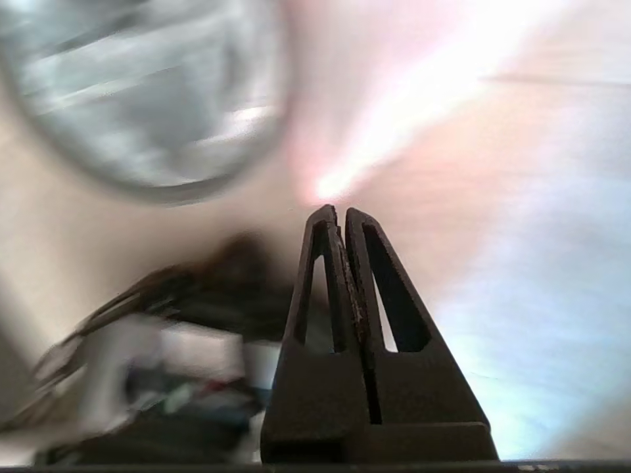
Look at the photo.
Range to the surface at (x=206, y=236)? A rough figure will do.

Somewhere near 77 centimetres.

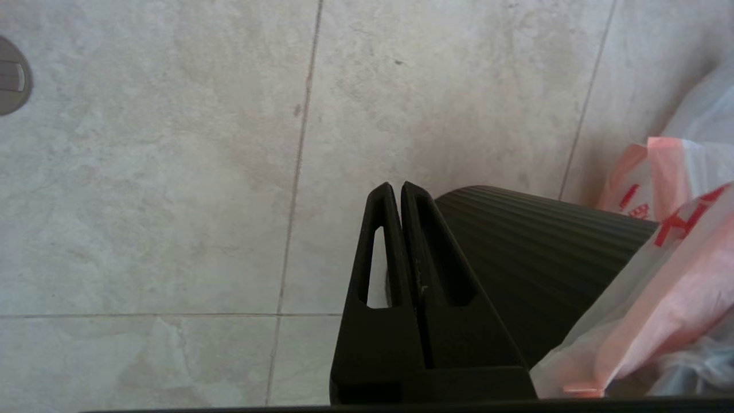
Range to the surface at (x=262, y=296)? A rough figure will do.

Somewhere near 36 centimetres.

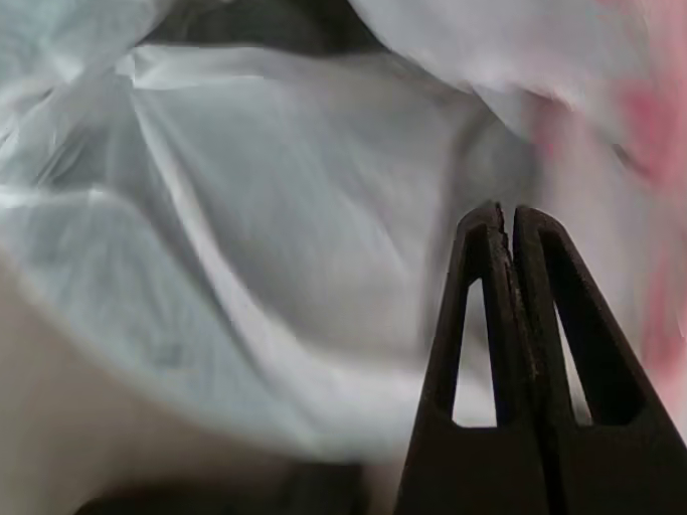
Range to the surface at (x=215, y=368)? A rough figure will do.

Somewhere near 27 centimetres.

